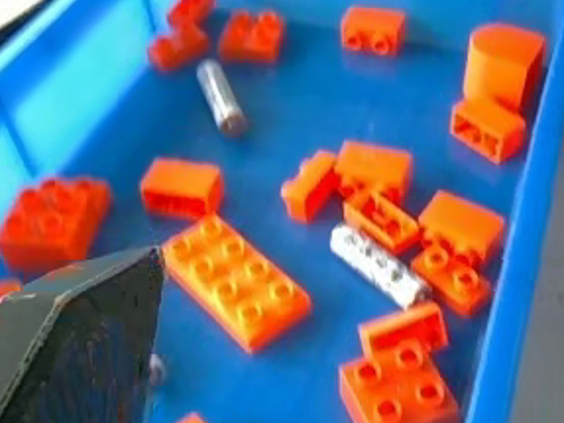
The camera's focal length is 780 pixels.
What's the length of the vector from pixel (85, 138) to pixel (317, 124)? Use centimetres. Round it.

11 cm.

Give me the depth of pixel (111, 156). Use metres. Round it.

0.37 m.

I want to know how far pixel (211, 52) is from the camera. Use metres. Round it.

0.42 m.

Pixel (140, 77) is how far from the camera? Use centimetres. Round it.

41 cm.

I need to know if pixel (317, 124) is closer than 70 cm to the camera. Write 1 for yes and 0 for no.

1

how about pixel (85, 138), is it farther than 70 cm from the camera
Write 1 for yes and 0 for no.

0

